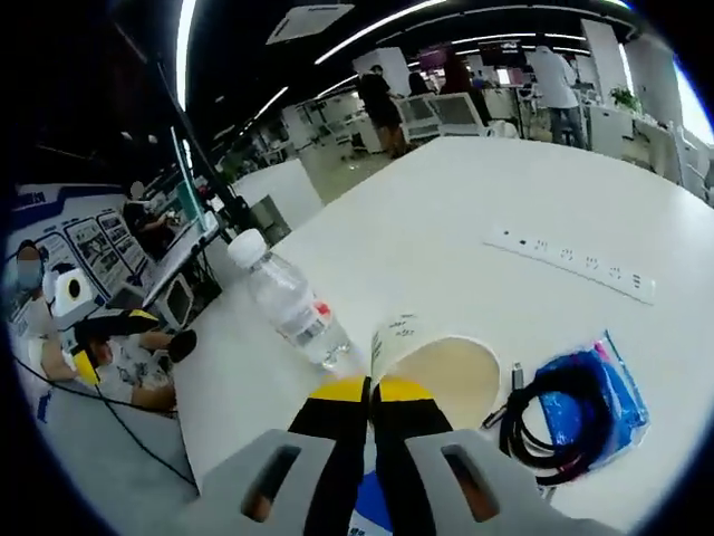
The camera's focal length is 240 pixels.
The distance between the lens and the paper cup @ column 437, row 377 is 9 centimeters.
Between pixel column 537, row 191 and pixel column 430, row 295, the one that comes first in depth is pixel column 430, row 295.
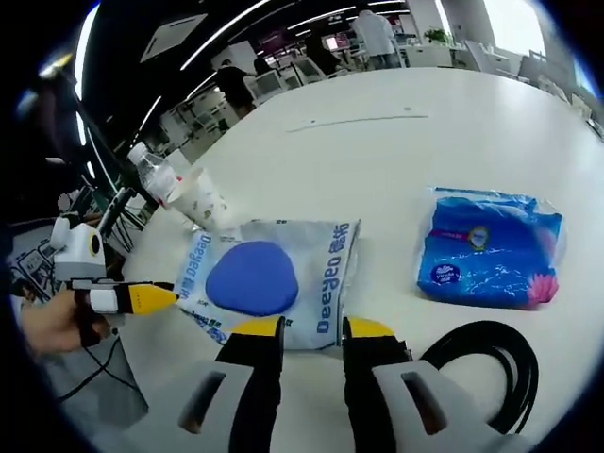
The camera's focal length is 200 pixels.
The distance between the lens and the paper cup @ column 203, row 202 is 23 centimeters.
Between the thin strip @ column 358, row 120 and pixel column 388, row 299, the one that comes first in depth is pixel column 388, row 299.
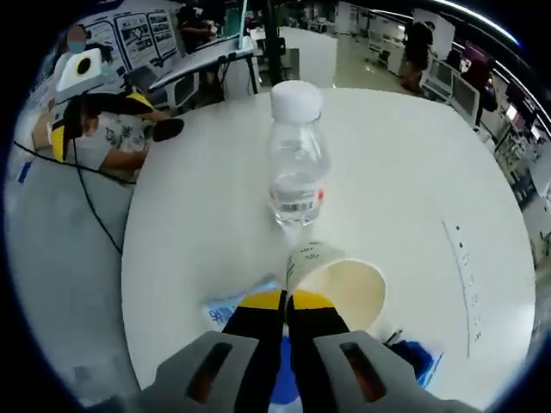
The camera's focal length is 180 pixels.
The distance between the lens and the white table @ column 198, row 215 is 25 centimeters.
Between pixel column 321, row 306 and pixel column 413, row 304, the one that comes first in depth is pixel column 321, row 306.
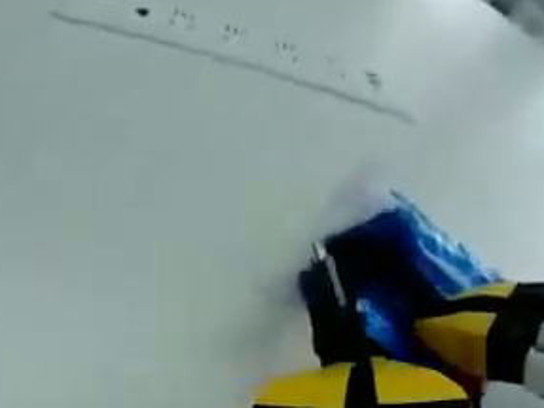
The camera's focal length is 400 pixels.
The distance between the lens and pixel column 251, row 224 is 20 centimeters.
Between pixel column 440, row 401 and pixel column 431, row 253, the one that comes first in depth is pixel column 440, row 401.
